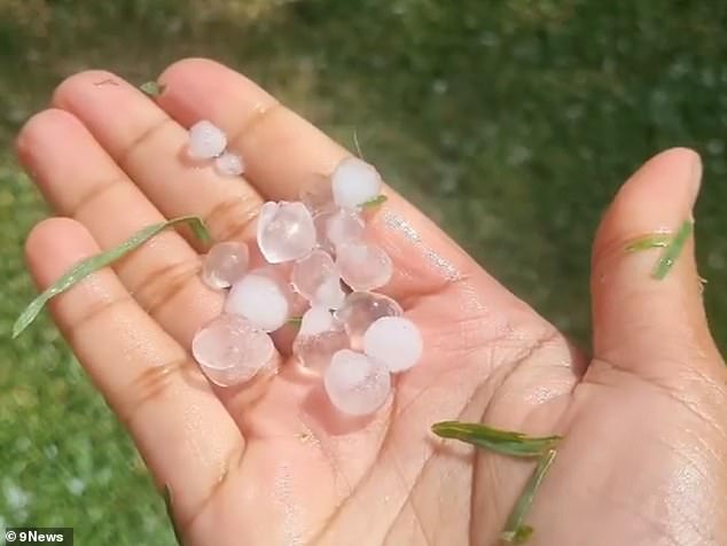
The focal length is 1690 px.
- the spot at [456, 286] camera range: 37.3 centimeters.
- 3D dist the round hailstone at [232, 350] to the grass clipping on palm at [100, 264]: 4.1 centimeters.
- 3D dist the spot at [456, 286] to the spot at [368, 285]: 2.0 centimeters.
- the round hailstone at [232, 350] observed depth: 36.4 centimeters.
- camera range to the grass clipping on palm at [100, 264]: 38.3 centimeters.
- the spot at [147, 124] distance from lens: 41.3 centimeters.
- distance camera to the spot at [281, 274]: 38.5 centimeters.
